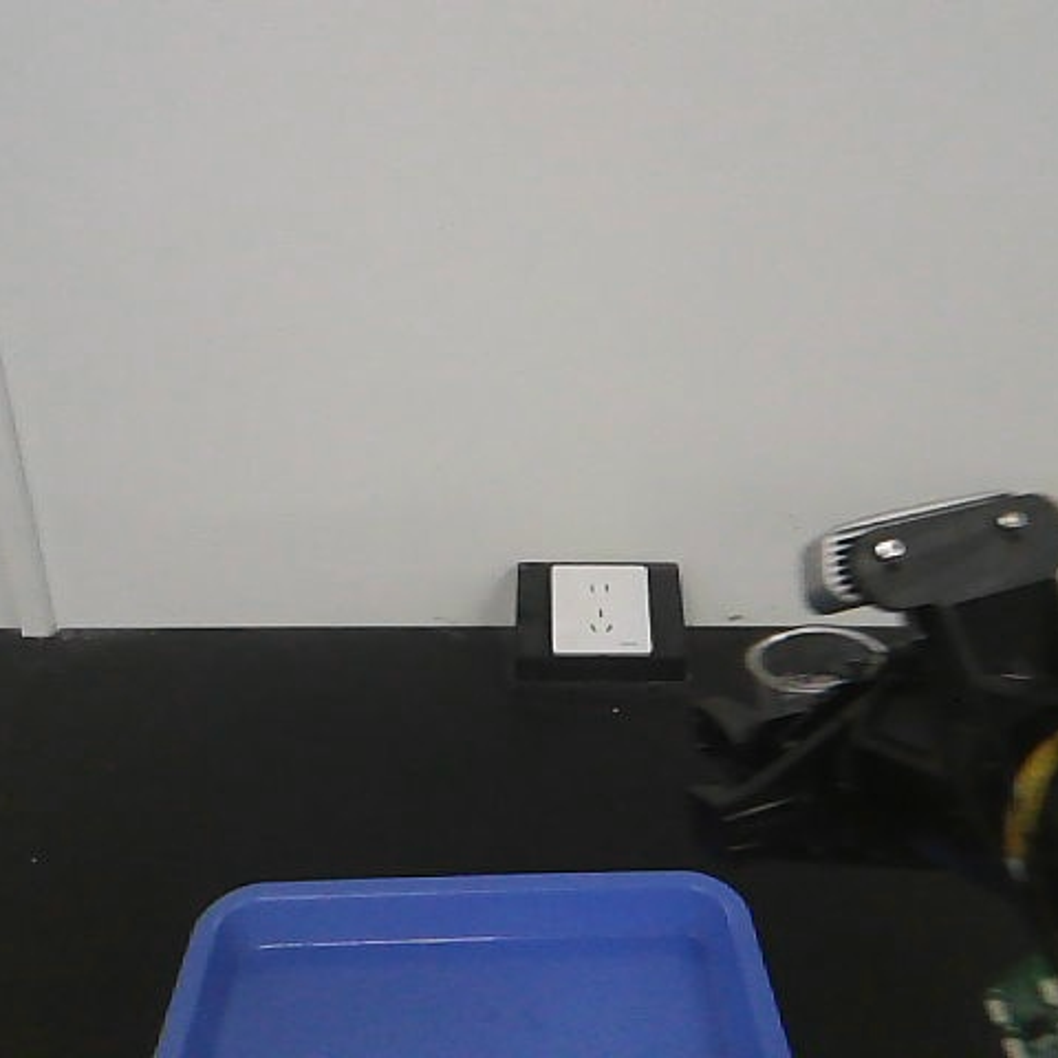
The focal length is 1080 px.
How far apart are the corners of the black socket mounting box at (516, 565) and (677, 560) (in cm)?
14.5
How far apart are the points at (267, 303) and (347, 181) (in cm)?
11.9
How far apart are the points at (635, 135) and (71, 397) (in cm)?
51.6
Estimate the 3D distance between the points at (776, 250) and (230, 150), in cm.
43.5
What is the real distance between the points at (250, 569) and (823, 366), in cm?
53.4
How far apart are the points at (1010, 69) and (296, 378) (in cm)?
60.6
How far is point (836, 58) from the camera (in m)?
0.813
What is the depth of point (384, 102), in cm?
81.7
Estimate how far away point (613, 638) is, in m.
0.925
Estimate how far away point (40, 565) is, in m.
0.973
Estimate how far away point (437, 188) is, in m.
0.844
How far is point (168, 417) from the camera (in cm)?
92.3
